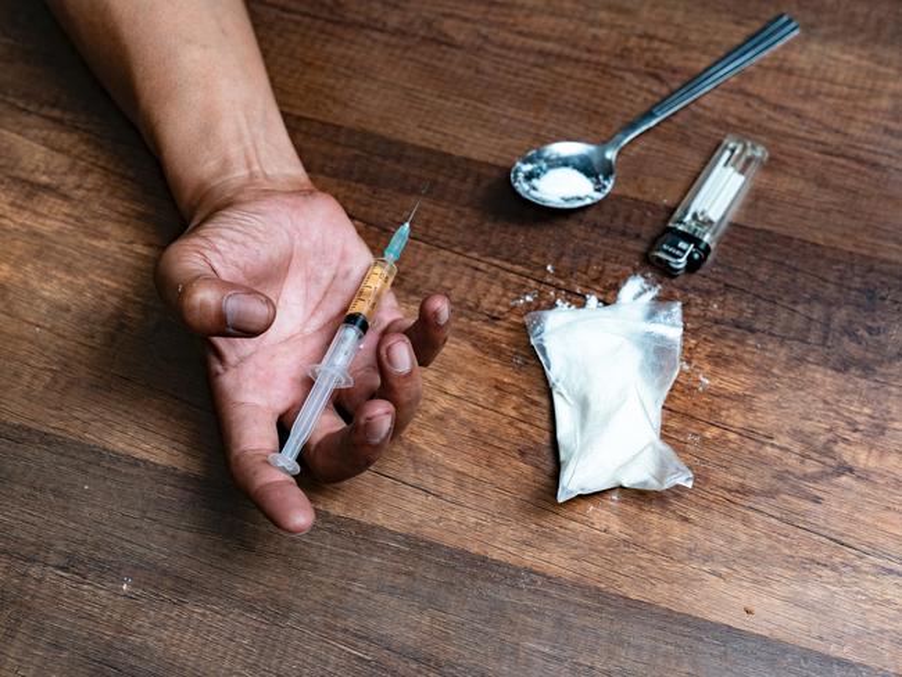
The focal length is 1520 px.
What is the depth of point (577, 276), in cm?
69.3
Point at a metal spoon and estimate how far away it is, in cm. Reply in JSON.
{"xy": [597, 161], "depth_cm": 73.0}
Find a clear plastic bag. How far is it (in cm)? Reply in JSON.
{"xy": [612, 390], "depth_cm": 64.4}
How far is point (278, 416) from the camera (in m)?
0.620
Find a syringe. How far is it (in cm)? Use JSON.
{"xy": [344, 347], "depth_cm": 61.5}
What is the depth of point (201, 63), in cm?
70.9
